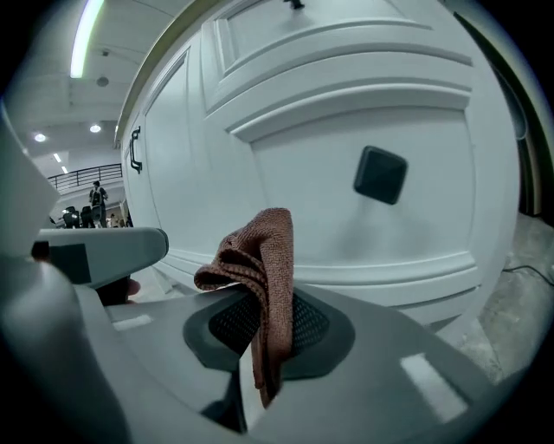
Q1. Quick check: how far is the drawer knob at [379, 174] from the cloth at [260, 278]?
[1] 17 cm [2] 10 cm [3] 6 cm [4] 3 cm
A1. 2

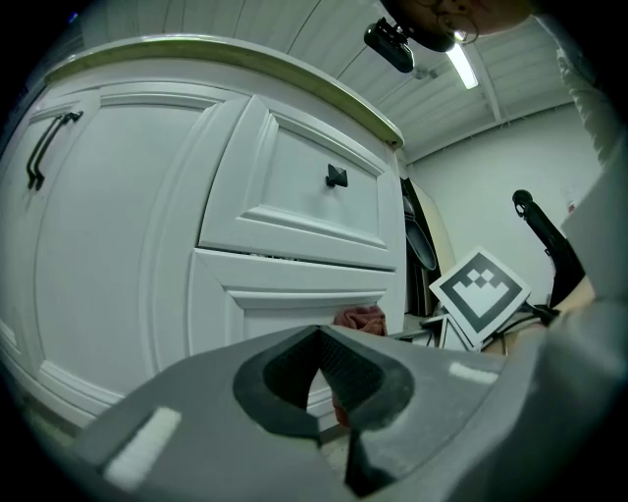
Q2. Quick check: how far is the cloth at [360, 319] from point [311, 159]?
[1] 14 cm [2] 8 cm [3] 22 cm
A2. 3

